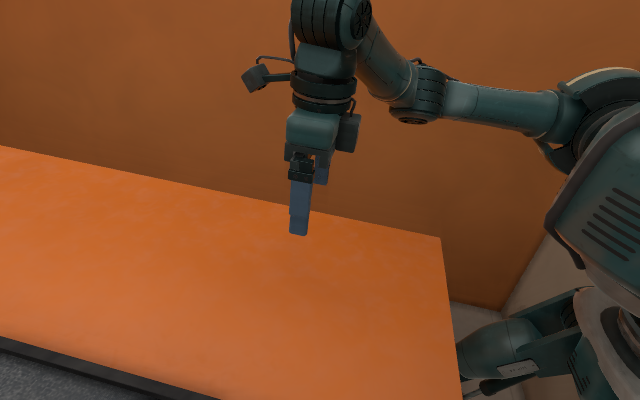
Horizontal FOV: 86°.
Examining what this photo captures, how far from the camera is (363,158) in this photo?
4.566ft

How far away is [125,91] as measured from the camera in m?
1.462

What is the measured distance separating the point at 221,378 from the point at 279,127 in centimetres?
105.2

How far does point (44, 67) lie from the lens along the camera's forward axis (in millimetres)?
1484

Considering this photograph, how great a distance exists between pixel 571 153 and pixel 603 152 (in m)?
0.207

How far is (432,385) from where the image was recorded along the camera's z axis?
1.759ft

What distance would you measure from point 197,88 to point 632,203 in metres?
1.393

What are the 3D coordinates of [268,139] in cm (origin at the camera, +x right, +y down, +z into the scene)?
(-21.7, -25.5, 143.8)

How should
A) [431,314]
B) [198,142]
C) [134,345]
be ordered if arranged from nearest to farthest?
[134,345]
[431,314]
[198,142]

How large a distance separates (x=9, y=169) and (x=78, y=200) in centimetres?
26.8

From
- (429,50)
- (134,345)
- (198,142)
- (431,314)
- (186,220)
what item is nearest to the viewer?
(134,345)

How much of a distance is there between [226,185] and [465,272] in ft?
3.888

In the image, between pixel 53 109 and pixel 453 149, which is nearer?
pixel 453 149

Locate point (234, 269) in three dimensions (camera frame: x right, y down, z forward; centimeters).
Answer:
(-17.5, 14.2, 69.7)

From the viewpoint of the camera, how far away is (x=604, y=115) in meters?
0.495

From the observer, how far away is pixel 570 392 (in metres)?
1.079

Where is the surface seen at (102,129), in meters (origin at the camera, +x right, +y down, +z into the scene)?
(-1.014, -0.329, 1.592)

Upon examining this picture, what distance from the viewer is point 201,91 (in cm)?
138.8

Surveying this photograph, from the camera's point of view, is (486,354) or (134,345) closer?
(134,345)

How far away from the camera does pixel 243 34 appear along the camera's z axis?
1.239m

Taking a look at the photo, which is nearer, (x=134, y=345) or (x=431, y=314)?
(x=134, y=345)

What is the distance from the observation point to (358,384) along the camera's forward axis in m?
0.525

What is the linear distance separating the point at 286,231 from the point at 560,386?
1.076 m
